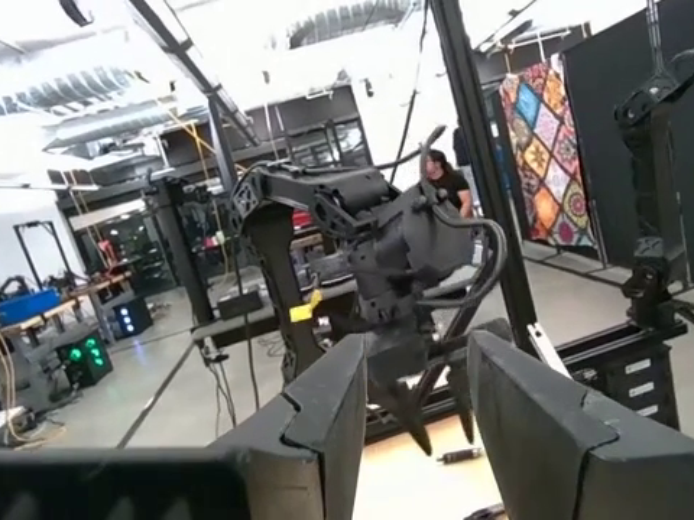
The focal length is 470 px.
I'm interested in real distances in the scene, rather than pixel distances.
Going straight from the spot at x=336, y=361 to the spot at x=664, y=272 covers 0.79 m.
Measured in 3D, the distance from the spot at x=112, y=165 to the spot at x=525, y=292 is 5.41 m.
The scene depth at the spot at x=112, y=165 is 5.20 m.
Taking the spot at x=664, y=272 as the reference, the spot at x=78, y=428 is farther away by 2.81 m.
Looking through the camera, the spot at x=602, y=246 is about 3.42 m away.
